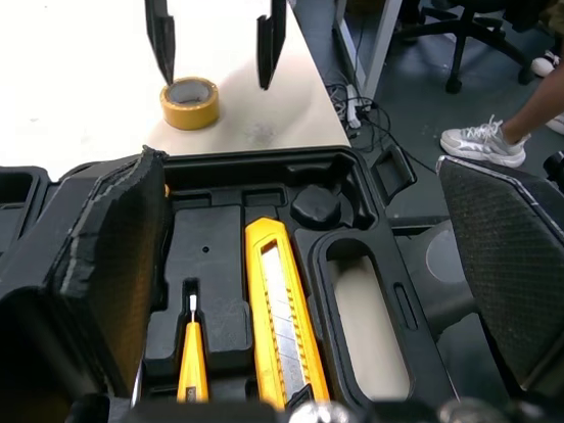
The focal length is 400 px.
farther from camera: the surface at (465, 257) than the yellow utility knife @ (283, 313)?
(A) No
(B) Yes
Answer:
A
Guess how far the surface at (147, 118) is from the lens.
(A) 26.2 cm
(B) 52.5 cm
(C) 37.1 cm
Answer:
C
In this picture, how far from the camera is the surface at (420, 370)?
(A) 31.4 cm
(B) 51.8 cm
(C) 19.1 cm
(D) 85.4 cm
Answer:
C
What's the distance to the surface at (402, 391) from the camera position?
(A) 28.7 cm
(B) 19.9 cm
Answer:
B
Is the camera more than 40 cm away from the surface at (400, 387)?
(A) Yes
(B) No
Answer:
B
